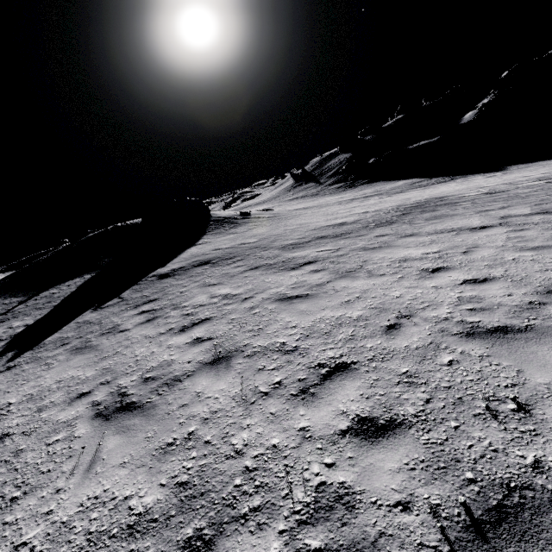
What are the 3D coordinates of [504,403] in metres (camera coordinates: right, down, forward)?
(2.37, 1.32, 2.86)

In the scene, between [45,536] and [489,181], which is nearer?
[45,536]

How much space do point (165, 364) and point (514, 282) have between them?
682cm

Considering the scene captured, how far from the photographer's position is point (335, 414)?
10.7 feet

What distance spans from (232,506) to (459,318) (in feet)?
13.4

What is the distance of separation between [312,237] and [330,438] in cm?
1134

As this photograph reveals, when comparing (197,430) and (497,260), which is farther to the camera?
(497,260)

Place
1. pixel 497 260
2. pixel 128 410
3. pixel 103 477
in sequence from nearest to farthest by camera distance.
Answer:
pixel 103 477 < pixel 128 410 < pixel 497 260

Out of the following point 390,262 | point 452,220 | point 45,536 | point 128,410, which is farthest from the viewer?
point 452,220

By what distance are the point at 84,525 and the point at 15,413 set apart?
394 centimetres

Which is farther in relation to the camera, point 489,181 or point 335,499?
point 489,181

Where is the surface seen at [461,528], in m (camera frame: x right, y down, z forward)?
(1.38, 1.87, 2.04)

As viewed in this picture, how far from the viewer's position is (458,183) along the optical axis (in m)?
26.1

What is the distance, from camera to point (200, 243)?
19547 mm

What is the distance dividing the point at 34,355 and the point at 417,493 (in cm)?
1014

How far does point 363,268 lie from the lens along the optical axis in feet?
25.4

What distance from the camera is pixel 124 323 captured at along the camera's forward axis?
857cm

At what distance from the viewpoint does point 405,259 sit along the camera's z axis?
25.0 ft

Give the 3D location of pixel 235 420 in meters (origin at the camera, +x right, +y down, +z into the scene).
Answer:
(-0.54, 1.89, 3.61)

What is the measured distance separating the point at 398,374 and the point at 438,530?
1695 millimetres

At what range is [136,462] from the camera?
134 inches

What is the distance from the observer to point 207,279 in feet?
35.9

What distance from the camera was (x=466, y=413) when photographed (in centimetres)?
287
